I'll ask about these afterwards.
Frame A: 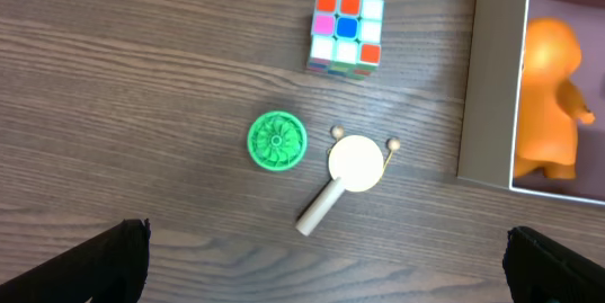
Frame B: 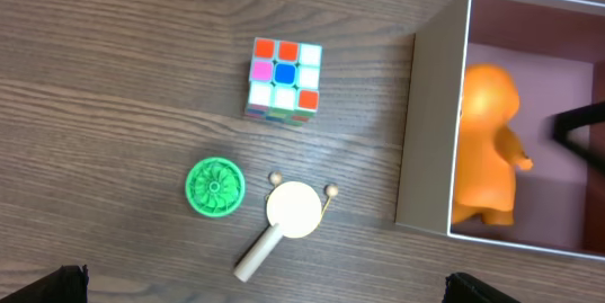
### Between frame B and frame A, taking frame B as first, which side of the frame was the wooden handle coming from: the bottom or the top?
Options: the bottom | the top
the bottom

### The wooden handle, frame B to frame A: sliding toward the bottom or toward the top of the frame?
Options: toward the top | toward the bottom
toward the top

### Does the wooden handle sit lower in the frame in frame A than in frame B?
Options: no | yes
no

